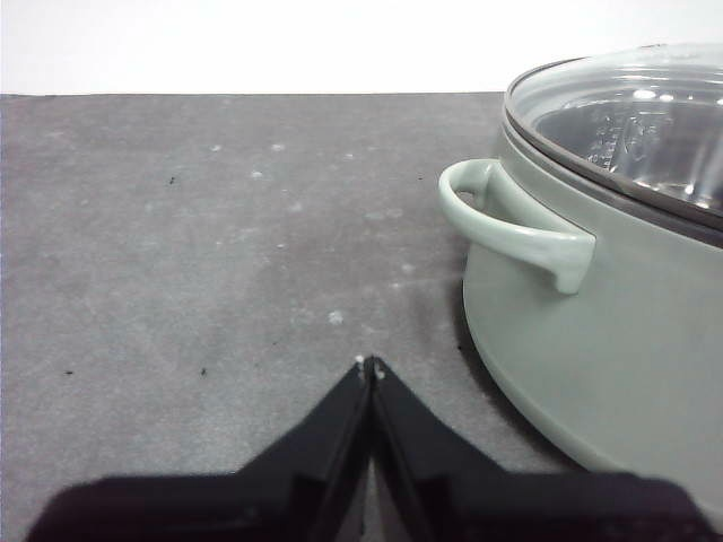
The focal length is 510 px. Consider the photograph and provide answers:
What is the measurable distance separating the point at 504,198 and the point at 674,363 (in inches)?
3.44

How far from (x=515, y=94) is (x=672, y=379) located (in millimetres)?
154

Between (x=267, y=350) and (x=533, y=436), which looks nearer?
(x=533, y=436)

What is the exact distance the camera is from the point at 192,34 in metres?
0.670

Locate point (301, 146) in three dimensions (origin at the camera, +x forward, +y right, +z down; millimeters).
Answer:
(557, -75, -137)

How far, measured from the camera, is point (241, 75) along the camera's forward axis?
703 millimetres

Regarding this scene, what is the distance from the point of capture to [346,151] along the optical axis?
0.548 metres

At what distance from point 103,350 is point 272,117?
41.2cm

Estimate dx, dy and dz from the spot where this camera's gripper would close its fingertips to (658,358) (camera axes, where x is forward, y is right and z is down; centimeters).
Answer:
(3.8, 9.5, 0.2)

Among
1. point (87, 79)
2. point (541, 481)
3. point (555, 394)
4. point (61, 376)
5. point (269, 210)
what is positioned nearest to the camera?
point (541, 481)

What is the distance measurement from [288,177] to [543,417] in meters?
0.344

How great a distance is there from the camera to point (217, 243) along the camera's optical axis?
1.276ft

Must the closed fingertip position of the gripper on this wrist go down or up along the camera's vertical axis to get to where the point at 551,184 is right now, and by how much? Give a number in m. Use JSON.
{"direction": "up", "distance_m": 0.059}

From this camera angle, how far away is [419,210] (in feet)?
1.441

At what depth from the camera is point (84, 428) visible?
0.248m

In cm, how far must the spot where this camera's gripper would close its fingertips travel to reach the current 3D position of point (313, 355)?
16.4

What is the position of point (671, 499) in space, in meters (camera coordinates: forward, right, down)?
(0.054, 0.031, 0.024)

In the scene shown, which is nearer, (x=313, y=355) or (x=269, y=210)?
(x=313, y=355)

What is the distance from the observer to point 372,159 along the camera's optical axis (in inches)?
20.91

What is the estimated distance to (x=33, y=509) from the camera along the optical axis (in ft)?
0.702

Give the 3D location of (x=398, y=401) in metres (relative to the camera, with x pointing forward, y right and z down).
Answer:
(0.105, 0.006, 0.026)

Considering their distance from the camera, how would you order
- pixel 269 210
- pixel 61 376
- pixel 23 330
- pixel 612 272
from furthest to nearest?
pixel 269 210 > pixel 23 330 > pixel 61 376 > pixel 612 272

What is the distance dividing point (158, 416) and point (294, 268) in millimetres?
141

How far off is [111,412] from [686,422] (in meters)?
0.249

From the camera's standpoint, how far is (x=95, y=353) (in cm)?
28.9

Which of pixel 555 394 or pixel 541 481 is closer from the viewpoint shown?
pixel 541 481

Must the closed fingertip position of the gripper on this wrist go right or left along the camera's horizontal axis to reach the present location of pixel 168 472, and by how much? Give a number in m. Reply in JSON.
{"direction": "left", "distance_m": 0.089}
